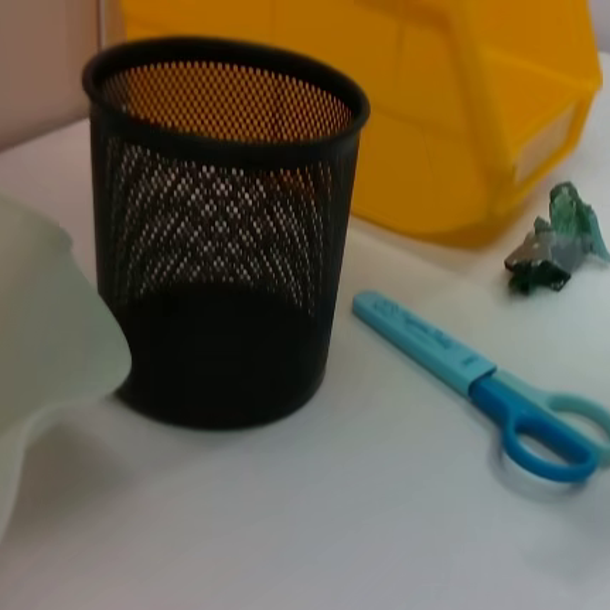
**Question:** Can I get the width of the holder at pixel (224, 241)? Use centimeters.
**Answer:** 7.6

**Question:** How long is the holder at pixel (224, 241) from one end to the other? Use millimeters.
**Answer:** 130

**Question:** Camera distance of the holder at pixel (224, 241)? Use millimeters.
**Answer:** 250

